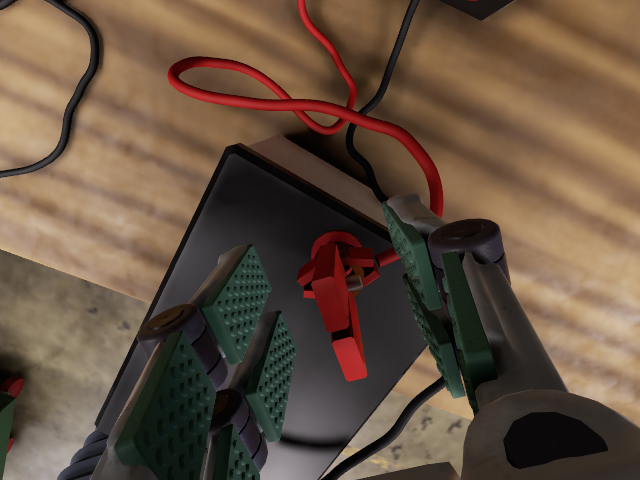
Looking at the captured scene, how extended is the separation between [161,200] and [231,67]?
0.18 meters

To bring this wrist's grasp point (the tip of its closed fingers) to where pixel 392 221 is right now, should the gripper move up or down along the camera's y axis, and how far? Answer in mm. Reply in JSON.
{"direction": "up", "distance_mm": 27}

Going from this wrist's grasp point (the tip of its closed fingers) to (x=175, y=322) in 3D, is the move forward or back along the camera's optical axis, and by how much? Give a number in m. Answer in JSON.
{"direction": "back", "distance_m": 0.037}

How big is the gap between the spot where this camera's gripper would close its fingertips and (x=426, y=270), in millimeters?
44

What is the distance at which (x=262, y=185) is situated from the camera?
0.691 feet

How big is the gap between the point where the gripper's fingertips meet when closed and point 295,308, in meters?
0.11

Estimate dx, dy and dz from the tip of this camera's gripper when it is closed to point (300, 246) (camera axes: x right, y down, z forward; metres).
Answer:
(-0.018, -0.018, 0.095)

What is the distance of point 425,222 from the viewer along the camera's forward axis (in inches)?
3.82

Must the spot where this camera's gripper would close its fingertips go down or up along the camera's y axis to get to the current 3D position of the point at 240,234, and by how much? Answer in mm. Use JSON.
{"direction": "up", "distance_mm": 25}

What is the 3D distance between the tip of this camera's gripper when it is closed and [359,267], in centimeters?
6.3

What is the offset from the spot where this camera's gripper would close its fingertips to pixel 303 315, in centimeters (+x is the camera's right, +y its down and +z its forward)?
(-1.7, 2.7, 11.0)

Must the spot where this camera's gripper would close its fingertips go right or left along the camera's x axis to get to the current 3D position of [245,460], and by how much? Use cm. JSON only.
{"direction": "left", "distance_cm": 2.5}

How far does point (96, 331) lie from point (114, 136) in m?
1.41

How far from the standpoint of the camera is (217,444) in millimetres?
93

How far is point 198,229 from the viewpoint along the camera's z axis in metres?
0.22

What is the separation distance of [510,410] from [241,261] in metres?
0.10

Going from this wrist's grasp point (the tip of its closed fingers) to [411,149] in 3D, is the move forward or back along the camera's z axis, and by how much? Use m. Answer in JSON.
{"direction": "forward", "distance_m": 0.077}

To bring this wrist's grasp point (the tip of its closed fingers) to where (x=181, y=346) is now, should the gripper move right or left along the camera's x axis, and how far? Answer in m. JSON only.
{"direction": "left", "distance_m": 0.037}

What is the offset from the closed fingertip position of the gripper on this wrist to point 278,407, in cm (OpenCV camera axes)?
(-1.9, 3.1, -1.1)

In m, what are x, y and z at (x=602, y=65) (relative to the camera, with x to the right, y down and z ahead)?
(0.267, -0.165, 0.346)
